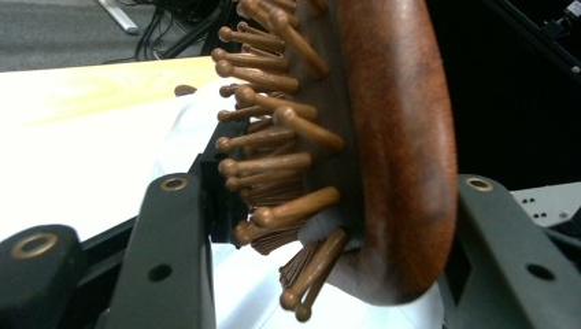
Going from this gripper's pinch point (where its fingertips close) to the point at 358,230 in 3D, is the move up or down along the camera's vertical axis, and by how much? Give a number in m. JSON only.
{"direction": "down", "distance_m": 0.021}

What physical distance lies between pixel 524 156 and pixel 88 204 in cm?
129.5

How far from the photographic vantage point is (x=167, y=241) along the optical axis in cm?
6.4

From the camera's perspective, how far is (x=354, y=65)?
62 mm

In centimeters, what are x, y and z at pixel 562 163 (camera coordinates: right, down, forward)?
(90.4, -0.3, 98.1)

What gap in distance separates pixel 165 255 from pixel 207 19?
1.746 meters

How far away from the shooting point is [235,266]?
31.9 cm

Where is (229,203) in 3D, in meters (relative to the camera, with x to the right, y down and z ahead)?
(-0.021, 0.013, 0.101)

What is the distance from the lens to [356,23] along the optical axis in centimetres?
6.1

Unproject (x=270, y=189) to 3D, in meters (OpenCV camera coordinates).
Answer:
(-0.006, 0.008, 0.095)

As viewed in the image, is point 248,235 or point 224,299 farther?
point 224,299

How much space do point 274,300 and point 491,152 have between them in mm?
1146

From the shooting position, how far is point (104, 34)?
141.2 cm

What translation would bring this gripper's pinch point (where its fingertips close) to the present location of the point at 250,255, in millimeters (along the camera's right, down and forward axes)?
(-51, 107, 229)

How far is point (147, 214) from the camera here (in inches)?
2.85

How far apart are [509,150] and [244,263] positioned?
1156 mm

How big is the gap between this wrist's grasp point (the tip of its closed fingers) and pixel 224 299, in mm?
240

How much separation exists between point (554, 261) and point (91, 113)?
42.8cm

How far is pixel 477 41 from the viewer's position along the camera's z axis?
1.101 m

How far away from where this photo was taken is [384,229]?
2.47 inches

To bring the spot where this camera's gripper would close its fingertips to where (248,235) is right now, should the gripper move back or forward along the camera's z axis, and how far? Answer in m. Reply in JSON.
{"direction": "back", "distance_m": 0.025}

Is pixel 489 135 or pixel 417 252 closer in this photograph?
pixel 417 252

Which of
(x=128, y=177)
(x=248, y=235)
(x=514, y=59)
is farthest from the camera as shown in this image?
(x=514, y=59)

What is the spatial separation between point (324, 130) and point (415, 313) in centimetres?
43.5

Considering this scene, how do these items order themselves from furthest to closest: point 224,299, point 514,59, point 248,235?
point 514,59
point 224,299
point 248,235

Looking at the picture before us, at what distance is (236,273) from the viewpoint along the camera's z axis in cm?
31.5

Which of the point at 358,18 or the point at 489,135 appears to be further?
the point at 489,135
